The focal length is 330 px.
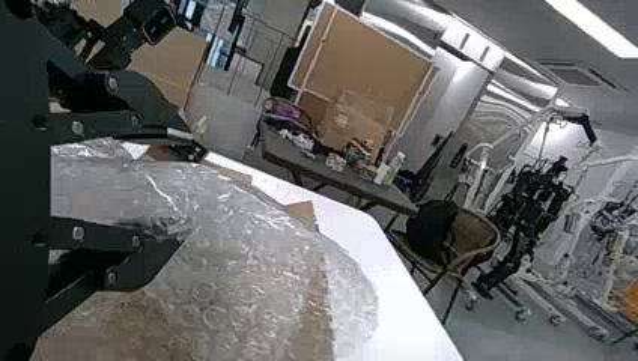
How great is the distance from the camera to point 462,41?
4310 millimetres

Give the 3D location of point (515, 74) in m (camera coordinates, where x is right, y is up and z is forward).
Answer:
(2.850, 1.560, 4.833)

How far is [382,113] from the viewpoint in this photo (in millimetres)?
1953

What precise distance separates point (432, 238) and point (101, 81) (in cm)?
203.2

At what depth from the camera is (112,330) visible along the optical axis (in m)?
0.220

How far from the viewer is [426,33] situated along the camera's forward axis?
444.4 centimetres

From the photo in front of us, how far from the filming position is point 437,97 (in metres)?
4.757

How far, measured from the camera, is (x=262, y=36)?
493.4 centimetres

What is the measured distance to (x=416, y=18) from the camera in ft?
14.382

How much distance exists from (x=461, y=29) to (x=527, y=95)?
1655 mm

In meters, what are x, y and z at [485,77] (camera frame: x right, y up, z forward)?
(2.266, 1.430, 4.569)

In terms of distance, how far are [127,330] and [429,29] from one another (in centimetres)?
496.0

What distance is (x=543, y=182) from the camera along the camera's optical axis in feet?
8.590

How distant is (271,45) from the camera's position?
498.3 centimetres

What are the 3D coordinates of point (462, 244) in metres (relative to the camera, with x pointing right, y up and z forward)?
(0.858, -0.406, 2.016)
